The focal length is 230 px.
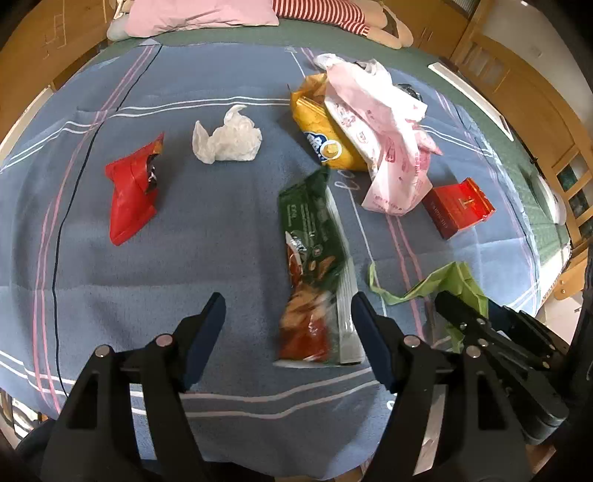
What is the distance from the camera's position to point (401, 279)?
0.174 metres

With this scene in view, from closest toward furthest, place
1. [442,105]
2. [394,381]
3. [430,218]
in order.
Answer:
[394,381] → [430,218] → [442,105]

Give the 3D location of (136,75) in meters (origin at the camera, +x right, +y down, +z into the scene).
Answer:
(-0.265, -0.286, 0.256)

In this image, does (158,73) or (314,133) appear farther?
(158,73)

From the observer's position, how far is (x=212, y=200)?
17.6 centimetres

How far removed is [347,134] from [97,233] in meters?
0.219

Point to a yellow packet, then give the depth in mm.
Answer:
(322,130), 168 mm

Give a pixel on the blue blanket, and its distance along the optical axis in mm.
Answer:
[222,241], 163 mm

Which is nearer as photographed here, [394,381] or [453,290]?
[394,381]

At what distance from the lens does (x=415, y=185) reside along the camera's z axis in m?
0.158

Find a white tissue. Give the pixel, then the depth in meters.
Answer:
[226,141], 0.178 meters

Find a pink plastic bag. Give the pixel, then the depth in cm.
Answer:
(381, 136), 14.4 cm

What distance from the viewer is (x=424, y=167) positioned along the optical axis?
0.543ft

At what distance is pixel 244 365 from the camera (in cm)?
12.8

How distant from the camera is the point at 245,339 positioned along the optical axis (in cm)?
13.6

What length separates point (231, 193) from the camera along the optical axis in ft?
0.597

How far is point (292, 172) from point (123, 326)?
189 millimetres

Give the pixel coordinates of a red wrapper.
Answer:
[131,196]

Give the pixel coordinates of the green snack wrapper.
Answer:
(315, 267)

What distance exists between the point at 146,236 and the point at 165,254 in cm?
2.4

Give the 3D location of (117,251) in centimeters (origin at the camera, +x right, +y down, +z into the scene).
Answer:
(-13.3, 1.0, 14.2)

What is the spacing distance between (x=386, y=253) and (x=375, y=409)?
0.130m

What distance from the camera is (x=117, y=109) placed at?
0.212m
